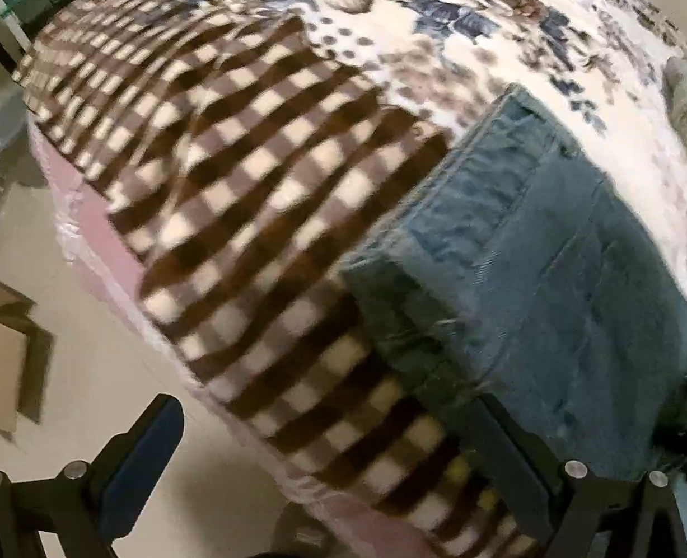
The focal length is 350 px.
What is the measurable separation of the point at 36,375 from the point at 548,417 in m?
0.991

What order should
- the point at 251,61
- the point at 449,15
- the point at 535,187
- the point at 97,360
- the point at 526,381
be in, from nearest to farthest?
the point at 526,381 < the point at 535,187 < the point at 251,61 < the point at 449,15 < the point at 97,360

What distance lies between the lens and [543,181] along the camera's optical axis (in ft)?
0.555

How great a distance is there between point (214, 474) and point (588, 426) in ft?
2.150

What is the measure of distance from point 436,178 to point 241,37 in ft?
0.617

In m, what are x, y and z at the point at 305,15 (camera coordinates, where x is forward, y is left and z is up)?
(0.220, 0.027, 0.219)

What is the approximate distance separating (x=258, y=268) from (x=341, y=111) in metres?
0.111

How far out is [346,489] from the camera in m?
0.154

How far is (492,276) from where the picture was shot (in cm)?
15.2

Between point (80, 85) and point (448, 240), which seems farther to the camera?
point (80, 85)

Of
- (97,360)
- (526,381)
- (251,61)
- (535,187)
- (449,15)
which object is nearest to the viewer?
(526,381)

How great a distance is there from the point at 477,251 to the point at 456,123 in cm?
10.6

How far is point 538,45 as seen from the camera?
0.253 metres

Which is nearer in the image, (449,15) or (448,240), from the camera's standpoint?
(448,240)

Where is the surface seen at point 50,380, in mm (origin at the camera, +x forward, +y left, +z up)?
(581, 712, -242)

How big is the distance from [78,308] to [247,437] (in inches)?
28.31

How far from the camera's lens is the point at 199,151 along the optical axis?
0.579 ft

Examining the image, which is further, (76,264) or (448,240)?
(76,264)

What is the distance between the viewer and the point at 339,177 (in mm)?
184

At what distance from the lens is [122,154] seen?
0.188 m

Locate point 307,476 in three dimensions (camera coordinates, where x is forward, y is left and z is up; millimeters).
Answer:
(188, 21, -123)

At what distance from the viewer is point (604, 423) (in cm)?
14.9

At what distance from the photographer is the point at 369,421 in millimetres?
165
